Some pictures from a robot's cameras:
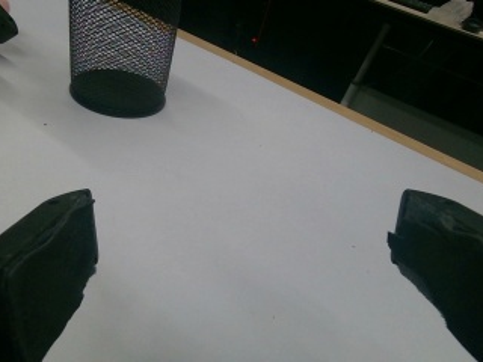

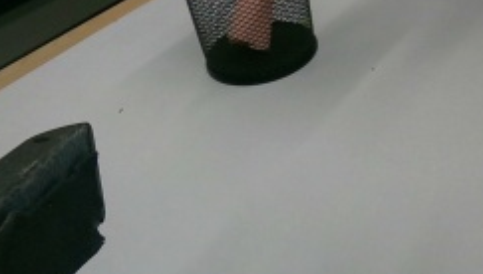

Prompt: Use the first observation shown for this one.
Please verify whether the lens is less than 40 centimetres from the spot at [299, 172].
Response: Yep

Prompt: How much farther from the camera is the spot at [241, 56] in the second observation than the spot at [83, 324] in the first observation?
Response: 15.6 centimetres

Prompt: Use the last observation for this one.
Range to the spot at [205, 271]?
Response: 18.6 centimetres

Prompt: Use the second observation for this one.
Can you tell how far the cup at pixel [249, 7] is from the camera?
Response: 26.6 centimetres

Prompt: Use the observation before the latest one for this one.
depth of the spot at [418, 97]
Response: 158.9 centimetres

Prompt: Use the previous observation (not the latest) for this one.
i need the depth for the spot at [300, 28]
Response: 170.8 centimetres

